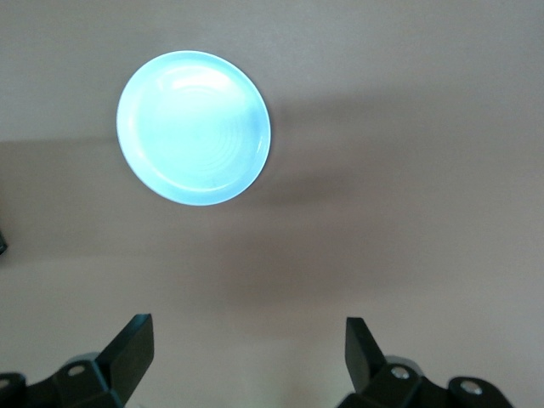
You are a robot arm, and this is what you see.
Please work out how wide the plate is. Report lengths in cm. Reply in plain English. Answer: It's about 18.9 centimeters across.
